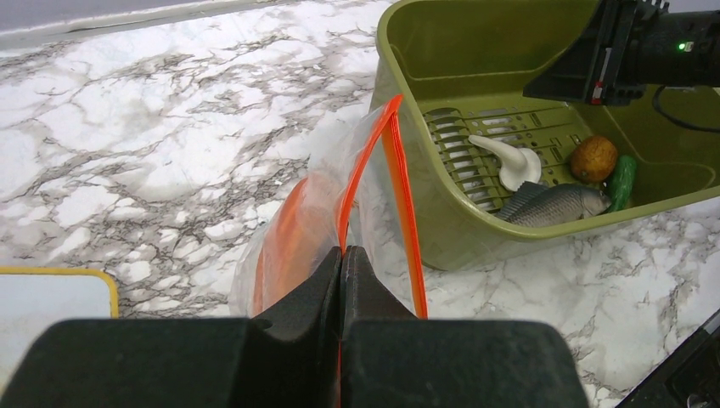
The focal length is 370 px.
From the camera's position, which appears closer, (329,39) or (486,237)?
(486,237)

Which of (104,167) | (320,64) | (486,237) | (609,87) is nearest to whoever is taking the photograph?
(486,237)

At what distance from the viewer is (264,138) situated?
18.26 inches

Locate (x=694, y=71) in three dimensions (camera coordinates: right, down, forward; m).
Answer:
(0.260, -0.107, 0.285)

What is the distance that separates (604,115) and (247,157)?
1.643 ft

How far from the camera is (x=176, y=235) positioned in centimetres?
38.7

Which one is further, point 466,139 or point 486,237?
point 466,139

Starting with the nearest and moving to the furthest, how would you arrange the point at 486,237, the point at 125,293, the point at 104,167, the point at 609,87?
the point at 486,237 → the point at 609,87 → the point at 125,293 → the point at 104,167

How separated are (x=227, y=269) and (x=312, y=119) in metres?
0.224

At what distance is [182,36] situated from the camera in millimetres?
515

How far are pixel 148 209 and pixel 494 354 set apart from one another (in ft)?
1.431

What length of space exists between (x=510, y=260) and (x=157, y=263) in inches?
15.72

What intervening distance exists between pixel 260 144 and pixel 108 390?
45.1 cm

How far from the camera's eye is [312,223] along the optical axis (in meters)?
0.170

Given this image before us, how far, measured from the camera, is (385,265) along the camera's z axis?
1.368 feet

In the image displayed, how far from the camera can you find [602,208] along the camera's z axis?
0.448 metres

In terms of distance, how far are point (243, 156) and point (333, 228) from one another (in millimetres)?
331

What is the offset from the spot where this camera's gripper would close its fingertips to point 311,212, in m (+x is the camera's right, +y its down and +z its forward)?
(-0.017, -0.017, 0.025)

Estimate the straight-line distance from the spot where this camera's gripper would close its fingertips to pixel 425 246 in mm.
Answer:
245

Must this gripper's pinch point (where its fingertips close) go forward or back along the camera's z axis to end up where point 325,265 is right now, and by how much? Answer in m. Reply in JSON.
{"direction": "back", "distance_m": 0.028}

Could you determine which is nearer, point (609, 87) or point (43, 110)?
point (609, 87)

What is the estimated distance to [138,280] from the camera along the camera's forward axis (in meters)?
0.360

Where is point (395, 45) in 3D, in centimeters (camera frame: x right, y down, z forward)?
(3.5, -18.2, 41.1)

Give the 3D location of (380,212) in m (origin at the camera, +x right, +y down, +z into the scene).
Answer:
(0.021, 0.005, 0.446)

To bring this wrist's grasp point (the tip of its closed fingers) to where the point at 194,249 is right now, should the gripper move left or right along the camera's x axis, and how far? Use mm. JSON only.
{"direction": "left", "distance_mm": 170}

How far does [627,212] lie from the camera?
297 millimetres

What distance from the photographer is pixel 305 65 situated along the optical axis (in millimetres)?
534
